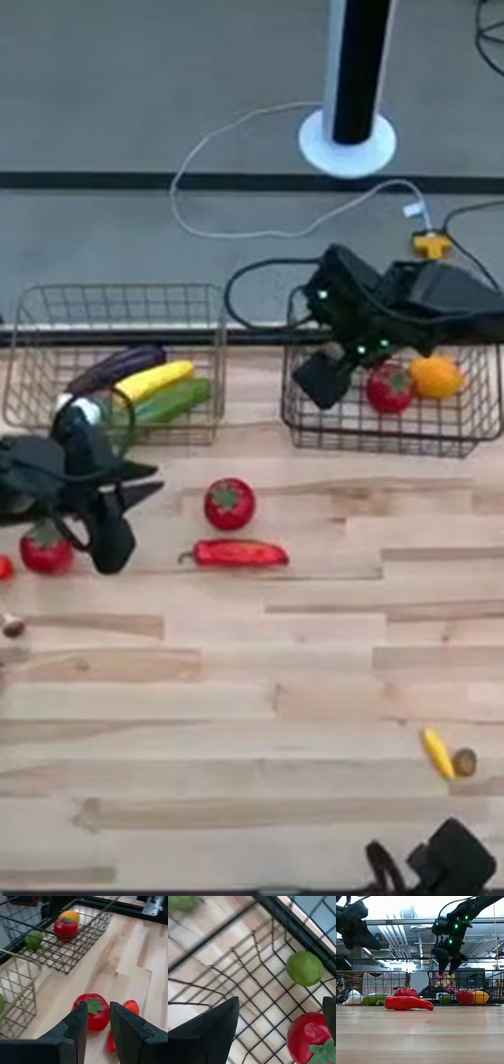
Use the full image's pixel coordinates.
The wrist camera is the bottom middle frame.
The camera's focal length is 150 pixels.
[request] Planning a pinch grasp on the green round fruit near column 304, row 968: how wide is it? Use a full sentence.
[reply] Edge to edge, the green round fruit near column 304, row 968 spans 5.1 cm.
[request] How far off is the green round fruit near column 304, row 968 from whoever took this picture? Use a full sentence.
[reply] The depth of the green round fruit near column 304, row 968 is 19.4 cm.
[request] What's the distance from my viewpoint to the red tomato near column 313, row 1036? Use a full sentence.
[reply] From the viewpoint of this photo, the red tomato near column 313, row 1036 is 17.0 cm away.
